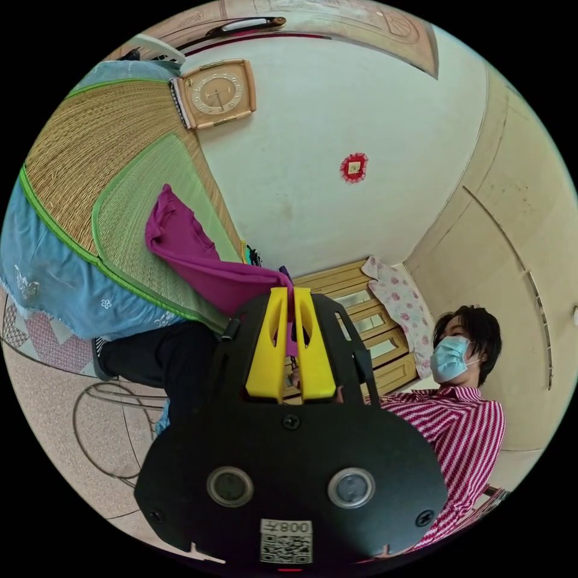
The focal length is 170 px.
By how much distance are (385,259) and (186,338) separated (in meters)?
3.399

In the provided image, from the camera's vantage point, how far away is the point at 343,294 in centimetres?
243.8

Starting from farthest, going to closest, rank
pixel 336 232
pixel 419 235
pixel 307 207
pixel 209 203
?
pixel 419 235
pixel 336 232
pixel 307 207
pixel 209 203

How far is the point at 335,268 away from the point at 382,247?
0.896 m

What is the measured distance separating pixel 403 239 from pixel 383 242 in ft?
1.663

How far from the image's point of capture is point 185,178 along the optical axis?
1.934 feet

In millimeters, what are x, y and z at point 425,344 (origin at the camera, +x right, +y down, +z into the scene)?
(1929, 723, 1909)

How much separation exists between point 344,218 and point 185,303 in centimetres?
186.3

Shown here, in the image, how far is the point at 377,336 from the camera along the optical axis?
85.46 inches

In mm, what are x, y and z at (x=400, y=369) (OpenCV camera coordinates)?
(1515, 1044, 1909)

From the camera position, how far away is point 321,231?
188.9cm

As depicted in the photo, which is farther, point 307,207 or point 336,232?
point 336,232

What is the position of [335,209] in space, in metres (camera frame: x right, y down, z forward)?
(0.473, -0.896, 1.631)

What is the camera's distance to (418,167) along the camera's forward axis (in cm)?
120.3

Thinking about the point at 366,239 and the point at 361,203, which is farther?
the point at 366,239

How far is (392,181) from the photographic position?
1378mm

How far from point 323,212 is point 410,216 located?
1.467 meters

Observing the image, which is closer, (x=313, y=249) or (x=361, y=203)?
(x=361, y=203)

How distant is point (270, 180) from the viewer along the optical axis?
1193mm

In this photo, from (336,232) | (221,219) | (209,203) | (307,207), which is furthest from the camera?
(336,232)

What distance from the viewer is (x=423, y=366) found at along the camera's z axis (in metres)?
1.840

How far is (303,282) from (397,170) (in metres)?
1.942

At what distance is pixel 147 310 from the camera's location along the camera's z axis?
1.004 ft
